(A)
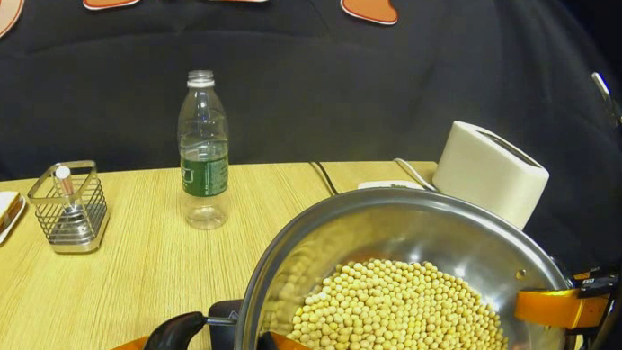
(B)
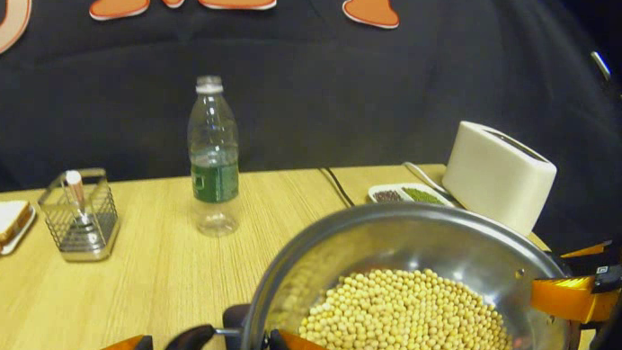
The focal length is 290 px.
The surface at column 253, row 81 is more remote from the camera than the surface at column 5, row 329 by 0.378 m.
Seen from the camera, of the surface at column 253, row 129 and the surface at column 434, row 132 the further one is the surface at column 434, row 132.
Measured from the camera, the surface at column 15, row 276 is 0.175 m away.
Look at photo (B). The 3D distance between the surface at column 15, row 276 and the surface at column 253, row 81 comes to 0.514 m.
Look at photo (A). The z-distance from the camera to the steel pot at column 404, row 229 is 0.253 m.
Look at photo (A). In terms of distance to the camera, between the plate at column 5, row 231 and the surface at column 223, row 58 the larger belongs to the surface at column 223, row 58.
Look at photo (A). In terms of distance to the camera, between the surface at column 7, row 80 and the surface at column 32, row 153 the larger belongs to the surface at column 32, row 153.
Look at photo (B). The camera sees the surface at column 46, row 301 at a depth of 0.163 m.
